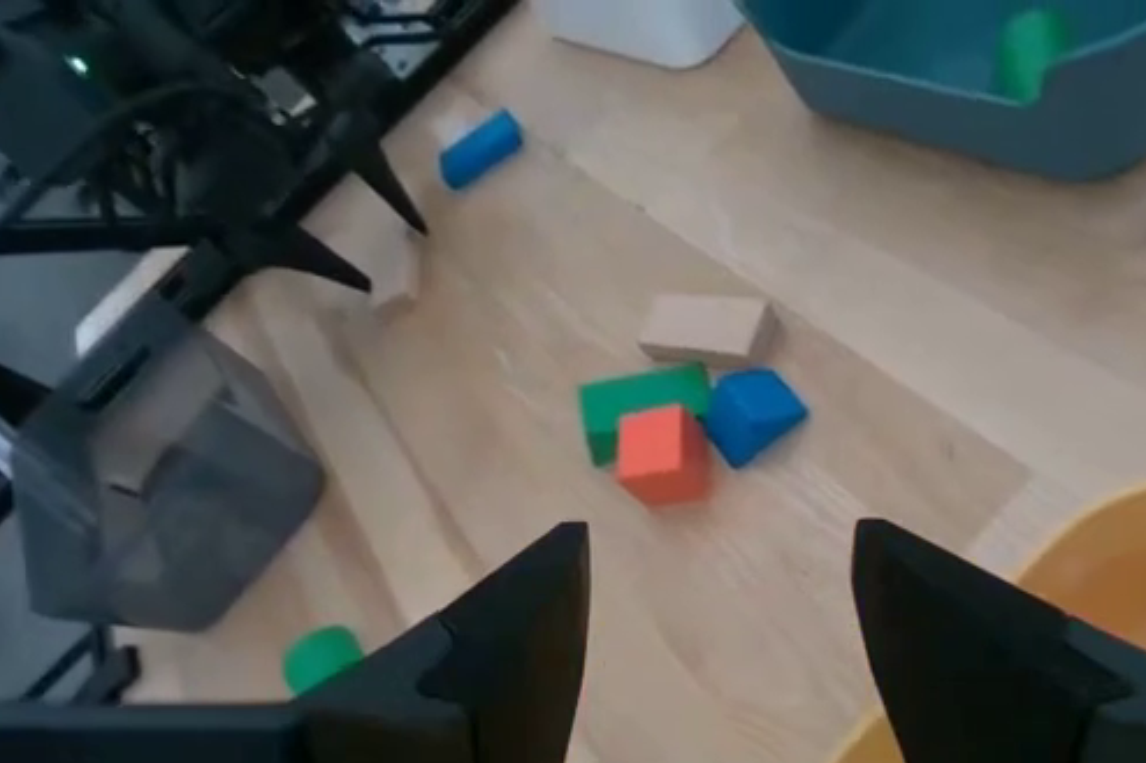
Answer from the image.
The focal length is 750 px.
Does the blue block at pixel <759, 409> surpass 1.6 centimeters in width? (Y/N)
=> Y.
